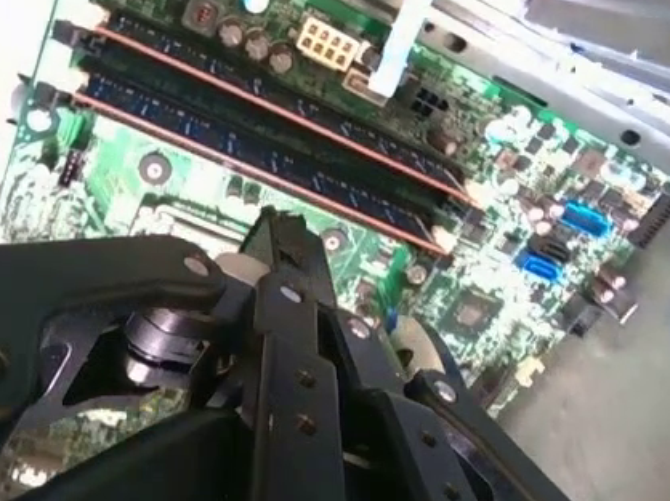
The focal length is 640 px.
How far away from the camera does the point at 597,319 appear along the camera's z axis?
28.2 cm

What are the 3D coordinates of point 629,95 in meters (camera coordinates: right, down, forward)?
(0.114, -0.060, 0.263)

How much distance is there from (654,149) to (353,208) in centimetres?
13.5

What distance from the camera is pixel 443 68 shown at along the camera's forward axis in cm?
23.1

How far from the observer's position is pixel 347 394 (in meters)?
0.105

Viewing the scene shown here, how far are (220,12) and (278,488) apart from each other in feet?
0.563

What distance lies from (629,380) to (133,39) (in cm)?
22.2

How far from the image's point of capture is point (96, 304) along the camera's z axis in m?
0.086

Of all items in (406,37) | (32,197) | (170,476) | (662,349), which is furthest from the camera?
(662,349)

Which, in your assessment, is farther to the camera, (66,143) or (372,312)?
(372,312)

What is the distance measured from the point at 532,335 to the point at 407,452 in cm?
22.2

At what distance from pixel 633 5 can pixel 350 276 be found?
13.4 cm

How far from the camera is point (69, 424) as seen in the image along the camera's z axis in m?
0.279

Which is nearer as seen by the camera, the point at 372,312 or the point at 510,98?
the point at 510,98

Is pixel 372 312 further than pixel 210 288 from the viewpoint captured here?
Yes

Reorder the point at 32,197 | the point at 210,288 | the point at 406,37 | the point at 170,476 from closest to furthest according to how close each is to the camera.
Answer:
1. the point at 170,476
2. the point at 210,288
3. the point at 406,37
4. the point at 32,197

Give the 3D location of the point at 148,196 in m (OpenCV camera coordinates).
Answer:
(-0.071, -0.021, 0.234)

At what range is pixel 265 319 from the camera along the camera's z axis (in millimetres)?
106

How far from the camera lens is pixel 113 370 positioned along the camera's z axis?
10.0 cm

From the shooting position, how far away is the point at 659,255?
0.885 feet

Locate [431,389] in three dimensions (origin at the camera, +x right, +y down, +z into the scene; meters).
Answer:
(0.017, 0.025, 0.115)

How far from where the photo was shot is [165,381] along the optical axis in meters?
0.105

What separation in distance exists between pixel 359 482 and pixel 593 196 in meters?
0.208
